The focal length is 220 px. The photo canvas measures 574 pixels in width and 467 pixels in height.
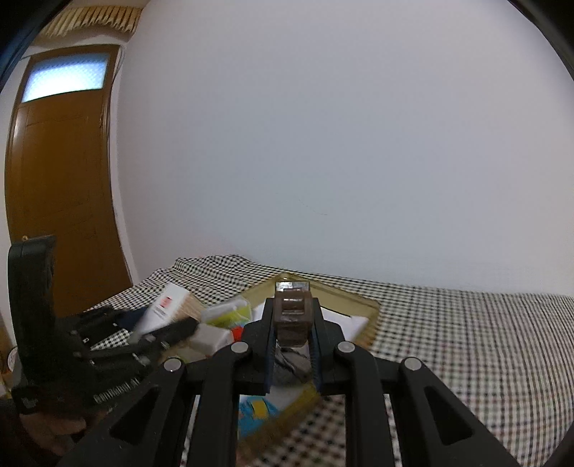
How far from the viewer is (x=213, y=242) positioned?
0.846 m

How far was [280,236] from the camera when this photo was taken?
0.663m

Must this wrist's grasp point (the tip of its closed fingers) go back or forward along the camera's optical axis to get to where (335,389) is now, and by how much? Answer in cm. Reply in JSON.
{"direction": "back", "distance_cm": 6.3}

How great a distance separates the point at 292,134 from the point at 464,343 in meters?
0.621

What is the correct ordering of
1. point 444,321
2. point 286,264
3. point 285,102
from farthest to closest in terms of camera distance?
point 286,264 → point 285,102 → point 444,321

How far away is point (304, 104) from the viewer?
0.477m

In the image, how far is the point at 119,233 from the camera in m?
1.160

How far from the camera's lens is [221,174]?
70.5 cm

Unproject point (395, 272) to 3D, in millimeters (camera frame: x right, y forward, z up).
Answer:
(268, 507, -64)

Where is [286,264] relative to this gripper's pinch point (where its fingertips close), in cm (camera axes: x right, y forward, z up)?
(-1.0, 56.1, -1.8)

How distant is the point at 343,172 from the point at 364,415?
20.34 inches

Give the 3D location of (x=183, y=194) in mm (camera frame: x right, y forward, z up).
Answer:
(-453, 852, 223)

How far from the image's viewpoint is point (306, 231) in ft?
2.005

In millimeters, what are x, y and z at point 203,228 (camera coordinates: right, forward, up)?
(-349, 852, 75)

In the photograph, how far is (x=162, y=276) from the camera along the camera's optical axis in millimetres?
687

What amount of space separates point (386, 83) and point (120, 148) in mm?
1724

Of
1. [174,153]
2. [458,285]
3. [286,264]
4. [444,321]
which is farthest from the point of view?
[174,153]

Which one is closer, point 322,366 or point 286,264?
point 322,366

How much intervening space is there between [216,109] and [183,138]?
0.747ft

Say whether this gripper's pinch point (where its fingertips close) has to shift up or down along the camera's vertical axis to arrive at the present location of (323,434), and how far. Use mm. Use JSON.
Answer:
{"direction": "down", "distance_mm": 197}

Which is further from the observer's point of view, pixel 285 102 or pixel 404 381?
pixel 285 102

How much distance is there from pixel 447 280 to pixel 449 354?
220 millimetres

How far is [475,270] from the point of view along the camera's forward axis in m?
0.386

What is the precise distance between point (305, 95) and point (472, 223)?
0.506m

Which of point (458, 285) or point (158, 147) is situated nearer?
point (458, 285)

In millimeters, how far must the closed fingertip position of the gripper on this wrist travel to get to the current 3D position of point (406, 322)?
373

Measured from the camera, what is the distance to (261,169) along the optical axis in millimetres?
617
